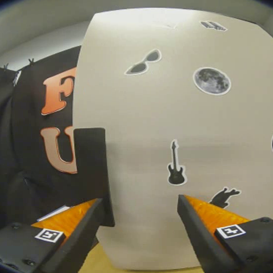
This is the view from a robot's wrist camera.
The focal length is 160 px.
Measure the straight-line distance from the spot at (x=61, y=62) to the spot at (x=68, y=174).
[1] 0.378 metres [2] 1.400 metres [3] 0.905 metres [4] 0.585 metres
[3] 0.905 metres
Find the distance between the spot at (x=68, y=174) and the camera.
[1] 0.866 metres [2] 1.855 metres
[1] 0.866 metres
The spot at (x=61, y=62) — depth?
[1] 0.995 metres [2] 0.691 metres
[1] 0.995 metres
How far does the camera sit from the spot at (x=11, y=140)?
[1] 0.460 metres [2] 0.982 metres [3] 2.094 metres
[2] 0.982 metres
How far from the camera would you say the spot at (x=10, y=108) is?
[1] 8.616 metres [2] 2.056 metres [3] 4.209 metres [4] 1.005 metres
[4] 1.005 metres
